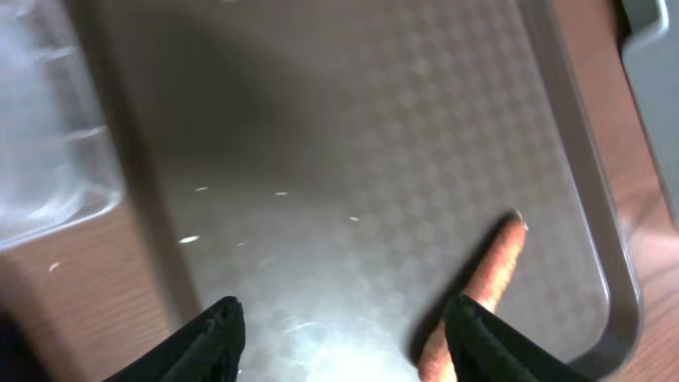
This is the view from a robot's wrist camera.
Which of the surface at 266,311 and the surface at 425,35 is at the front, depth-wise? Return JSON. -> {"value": "surface at 266,311"}
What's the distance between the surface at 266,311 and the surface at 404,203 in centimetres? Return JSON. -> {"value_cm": 10.9}
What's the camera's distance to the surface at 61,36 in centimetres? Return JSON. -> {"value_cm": 18.6}
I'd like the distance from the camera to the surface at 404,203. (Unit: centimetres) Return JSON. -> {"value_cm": 22.8}
